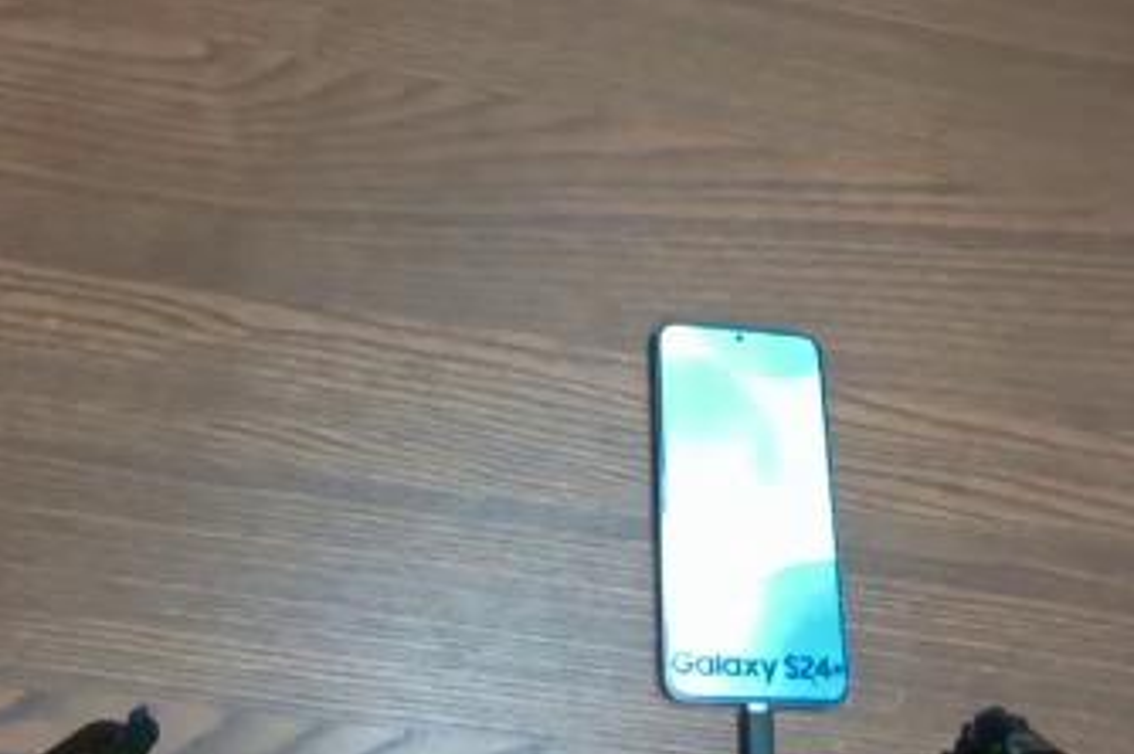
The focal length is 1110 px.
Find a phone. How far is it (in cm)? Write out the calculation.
Position in the image: (752, 579)
Opposite edges: (739, 327), (757, 701)
Span in the image = √((757 - 739)² + (701 - 327)²) = 374 px
True span ≈ 15.7 cm
Distance from the camera = focal length · true span / span in the image = 1110 · 15.7 / 374 = 46.6 cm
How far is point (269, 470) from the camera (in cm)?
42.8
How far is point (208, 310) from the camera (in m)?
0.45
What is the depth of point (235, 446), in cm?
42.9
